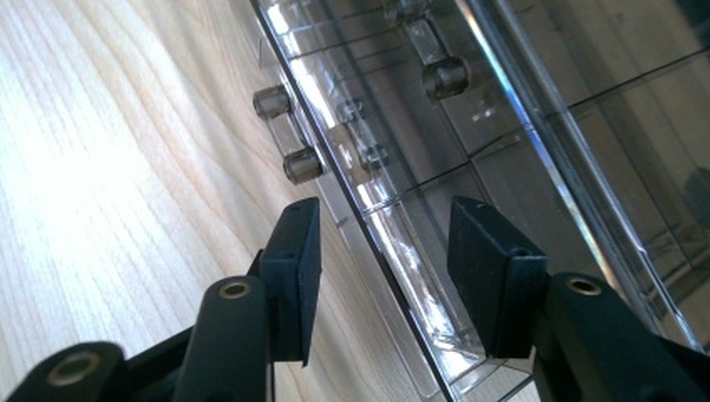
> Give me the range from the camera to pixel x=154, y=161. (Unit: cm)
16.6 cm
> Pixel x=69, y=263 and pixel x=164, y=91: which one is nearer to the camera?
pixel x=69, y=263
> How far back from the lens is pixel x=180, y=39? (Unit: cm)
18.1 cm
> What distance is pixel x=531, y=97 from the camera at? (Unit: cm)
9.0 cm
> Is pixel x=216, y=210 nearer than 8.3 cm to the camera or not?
no
